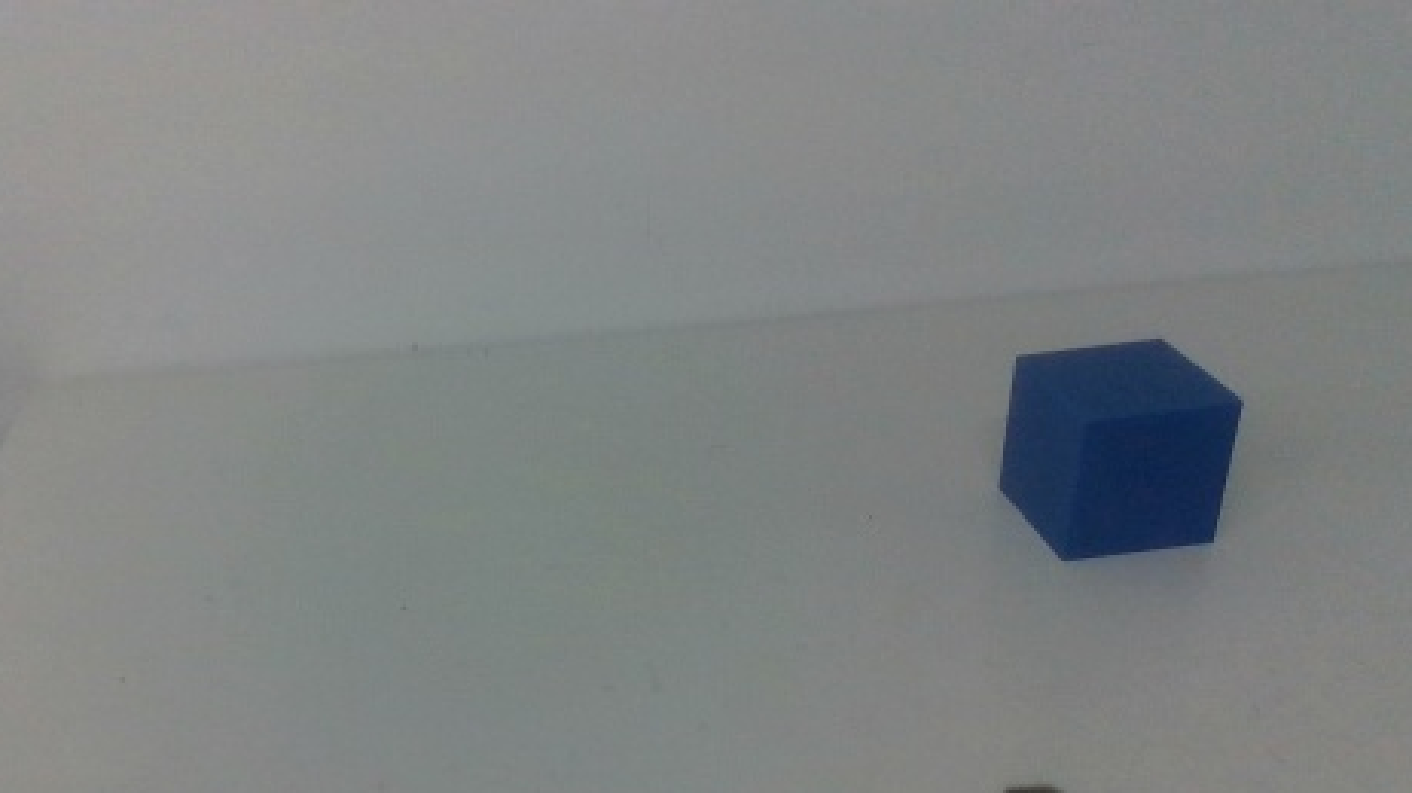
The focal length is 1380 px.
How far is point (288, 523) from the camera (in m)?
0.492
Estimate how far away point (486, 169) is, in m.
0.570
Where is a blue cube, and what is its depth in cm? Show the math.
Position in the image: (1120, 413)
Opposite edges: (1109, 344), (1132, 550)
Apparent size = √((1132 - 1109)² + (550 - 344)²) = 207 px
Physical size ≈ 6.7 cm
Distance from the camera = focal length · physical size / apparent size = 1380 · 6.7 / 207 = 44.7 cm
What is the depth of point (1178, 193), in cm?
59.4
